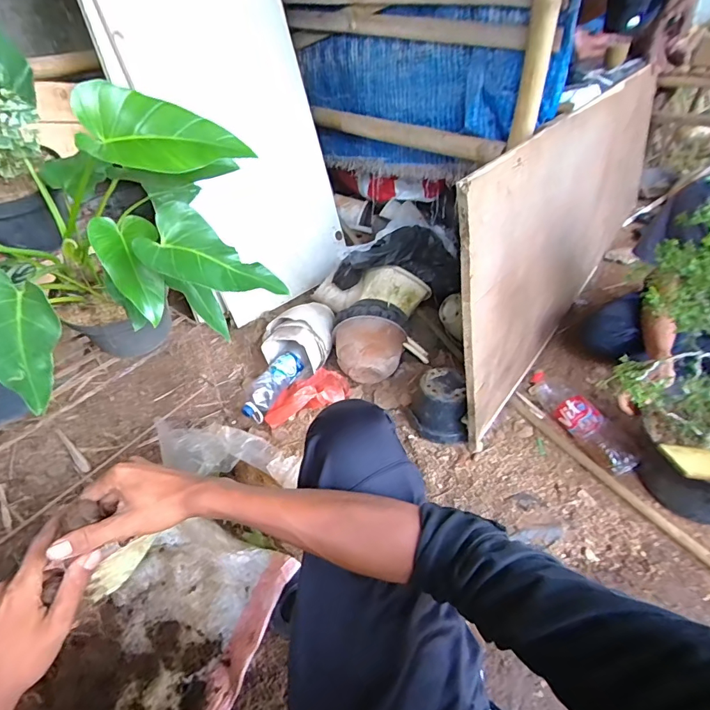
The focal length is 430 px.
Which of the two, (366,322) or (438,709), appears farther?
(366,322)

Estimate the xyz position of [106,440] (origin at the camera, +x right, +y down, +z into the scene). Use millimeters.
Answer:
(-690, 237, 1174)

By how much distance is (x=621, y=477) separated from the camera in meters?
0.966

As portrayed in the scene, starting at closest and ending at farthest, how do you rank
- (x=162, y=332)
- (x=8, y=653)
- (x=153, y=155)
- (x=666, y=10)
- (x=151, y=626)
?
(x=8, y=653) < (x=153, y=155) < (x=151, y=626) < (x=162, y=332) < (x=666, y=10)

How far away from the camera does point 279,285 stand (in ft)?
2.087

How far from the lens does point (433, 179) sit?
4.997ft

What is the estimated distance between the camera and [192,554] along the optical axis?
843 millimetres

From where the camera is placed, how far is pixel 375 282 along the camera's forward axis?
128.9 cm

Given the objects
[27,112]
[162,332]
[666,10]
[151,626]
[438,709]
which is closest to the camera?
[438,709]

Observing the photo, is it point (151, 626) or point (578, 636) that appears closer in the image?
point (578, 636)

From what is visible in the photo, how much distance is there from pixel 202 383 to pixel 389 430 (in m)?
0.953

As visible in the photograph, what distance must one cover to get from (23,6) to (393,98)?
1222 millimetres

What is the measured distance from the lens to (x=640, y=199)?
219.4 centimetres

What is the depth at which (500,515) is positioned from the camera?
91.7cm

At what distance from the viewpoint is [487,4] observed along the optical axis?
1.073 meters

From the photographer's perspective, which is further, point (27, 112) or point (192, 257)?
point (27, 112)

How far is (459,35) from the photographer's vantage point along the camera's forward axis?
1183 mm

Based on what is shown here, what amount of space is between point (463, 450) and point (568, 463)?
0.243 metres

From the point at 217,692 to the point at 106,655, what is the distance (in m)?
0.200

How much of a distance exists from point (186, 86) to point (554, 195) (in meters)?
1.076

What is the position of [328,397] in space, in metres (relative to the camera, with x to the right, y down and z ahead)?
(-0.071, 0.113, 1.149)

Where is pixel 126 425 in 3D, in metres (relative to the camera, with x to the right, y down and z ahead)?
(-0.661, 0.203, 1.225)

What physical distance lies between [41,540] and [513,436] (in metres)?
0.992
